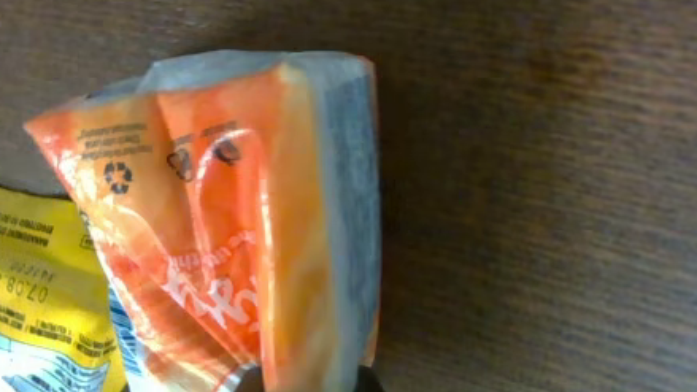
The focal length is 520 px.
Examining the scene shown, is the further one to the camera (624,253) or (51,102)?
(51,102)

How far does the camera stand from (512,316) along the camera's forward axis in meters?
0.090

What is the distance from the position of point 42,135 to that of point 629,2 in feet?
0.286

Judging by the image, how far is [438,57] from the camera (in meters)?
0.083

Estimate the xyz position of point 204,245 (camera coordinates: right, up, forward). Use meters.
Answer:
(-0.022, -0.008, 0.077)

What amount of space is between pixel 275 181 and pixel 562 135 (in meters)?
0.044

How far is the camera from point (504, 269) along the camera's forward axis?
88 mm

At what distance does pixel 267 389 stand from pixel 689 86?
0.071m

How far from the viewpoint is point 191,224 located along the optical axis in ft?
0.251

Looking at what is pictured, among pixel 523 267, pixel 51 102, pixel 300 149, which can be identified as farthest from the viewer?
pixel 51 102

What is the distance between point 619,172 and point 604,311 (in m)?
0.022

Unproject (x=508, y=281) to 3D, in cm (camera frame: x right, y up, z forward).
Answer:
(2.6, -1.4, 8.8)

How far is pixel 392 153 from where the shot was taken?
0.293ft

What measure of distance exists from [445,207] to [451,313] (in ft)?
0.064

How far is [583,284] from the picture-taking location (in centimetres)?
8.5

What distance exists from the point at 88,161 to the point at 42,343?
5.5 cm

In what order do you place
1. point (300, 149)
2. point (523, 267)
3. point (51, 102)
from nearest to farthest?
point (300, 149)
point (523, 267)
point (51, 102)

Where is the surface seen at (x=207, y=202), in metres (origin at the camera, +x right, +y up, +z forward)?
(-0.021, -0.001, 0.074)

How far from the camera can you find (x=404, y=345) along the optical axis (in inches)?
3.84

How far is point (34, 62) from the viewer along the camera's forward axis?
0.112 metres

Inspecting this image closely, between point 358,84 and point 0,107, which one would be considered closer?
point 358,84

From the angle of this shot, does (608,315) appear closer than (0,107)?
Yes

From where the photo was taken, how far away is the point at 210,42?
0.096 meters
